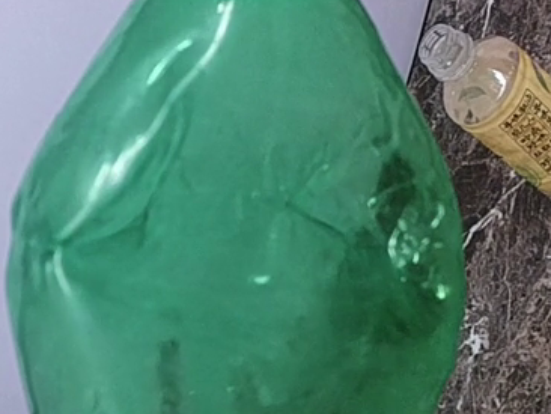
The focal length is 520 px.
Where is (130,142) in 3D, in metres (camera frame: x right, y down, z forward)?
(-0.014, -0.006, 0.048)

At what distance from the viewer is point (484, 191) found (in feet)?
1.600

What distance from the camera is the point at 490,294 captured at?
431mm

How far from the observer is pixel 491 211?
470 mm

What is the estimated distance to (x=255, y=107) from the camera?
5.0 cm

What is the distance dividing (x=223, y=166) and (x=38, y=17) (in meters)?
0.588

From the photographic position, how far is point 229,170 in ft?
0.161

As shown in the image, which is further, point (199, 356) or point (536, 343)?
point (536, 343)

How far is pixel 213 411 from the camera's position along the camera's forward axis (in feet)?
0.156

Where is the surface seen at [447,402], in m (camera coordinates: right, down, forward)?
(0.156, 0.169, 0.418)

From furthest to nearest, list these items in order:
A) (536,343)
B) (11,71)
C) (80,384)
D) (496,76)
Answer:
(11,71), (536,343), (496,76), (80,384)

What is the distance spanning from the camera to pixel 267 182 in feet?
0.163

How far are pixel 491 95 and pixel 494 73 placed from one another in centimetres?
1.3

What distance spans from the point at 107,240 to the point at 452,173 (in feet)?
1.767

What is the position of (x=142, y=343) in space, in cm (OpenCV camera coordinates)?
(-1.2, 1.3, 4.7)

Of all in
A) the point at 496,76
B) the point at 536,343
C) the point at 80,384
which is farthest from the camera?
the point at 536,343

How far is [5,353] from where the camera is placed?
0.515m

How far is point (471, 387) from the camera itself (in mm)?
403

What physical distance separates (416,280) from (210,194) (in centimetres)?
2.6

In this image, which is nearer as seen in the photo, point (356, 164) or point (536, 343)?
point (356, 164)

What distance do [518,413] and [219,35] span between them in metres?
0.401

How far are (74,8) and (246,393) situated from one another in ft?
1.972
